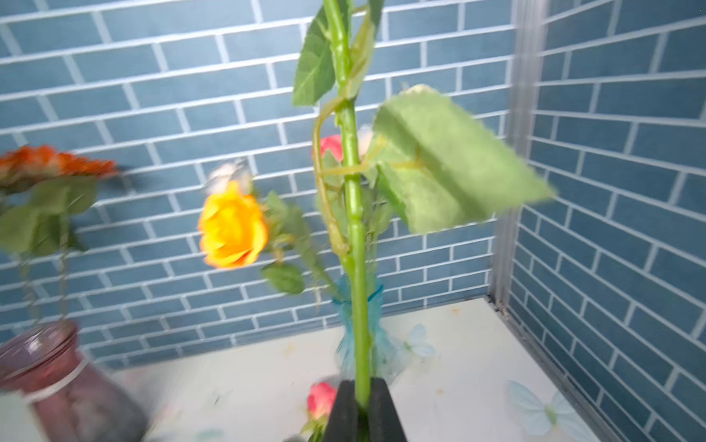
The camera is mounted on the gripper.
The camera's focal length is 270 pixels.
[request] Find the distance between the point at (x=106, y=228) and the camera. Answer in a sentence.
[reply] Judging by eye, the point at (x=106, y=228) is 20.1 in from the camera.
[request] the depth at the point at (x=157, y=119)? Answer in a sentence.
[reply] From the lens, the point at (x=157, y=119) is about 18.2 in away.
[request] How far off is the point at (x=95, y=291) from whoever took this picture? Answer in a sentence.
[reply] From the viewpoint of this photo, the point at (x=95, y=291) is 21.7 in away.
